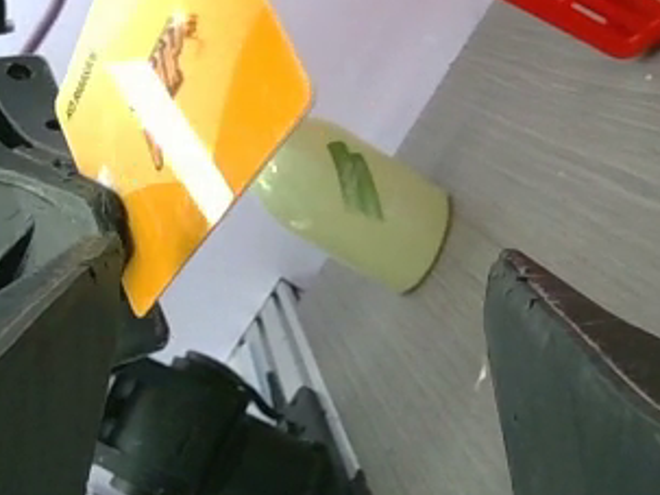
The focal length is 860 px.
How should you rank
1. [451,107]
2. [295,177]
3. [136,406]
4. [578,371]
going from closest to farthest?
[578,371] < [136,406] < [295,177] < [451,107]

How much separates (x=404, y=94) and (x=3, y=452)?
718 mm

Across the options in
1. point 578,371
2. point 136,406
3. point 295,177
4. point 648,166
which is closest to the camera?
point 578,371

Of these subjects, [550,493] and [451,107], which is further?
[451,107]

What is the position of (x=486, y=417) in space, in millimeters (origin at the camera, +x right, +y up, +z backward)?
(80, -86, -449)

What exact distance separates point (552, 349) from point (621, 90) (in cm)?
41.4

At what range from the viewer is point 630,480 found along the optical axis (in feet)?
0.278

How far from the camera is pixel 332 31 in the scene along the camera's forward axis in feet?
2.493

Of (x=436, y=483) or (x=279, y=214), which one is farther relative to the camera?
(x=279, y=214)

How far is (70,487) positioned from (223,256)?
71.2 cm

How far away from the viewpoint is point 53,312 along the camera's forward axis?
0.113 metres

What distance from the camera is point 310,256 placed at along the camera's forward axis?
2.731 ft

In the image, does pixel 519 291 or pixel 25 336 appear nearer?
pixel 25 336

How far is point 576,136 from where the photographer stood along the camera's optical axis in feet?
1.653

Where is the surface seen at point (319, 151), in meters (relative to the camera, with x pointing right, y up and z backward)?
(-0.007, 0.063, -0.552)

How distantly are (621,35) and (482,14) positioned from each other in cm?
29.1

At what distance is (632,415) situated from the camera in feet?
0.273

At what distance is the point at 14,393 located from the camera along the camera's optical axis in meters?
0.099

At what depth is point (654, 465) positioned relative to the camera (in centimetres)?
7.9

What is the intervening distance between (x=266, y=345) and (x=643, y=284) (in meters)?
0.448

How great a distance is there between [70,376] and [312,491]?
443 mm

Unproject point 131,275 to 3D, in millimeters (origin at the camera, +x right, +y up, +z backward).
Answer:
(-41, -6, -178)

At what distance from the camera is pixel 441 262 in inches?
22.72
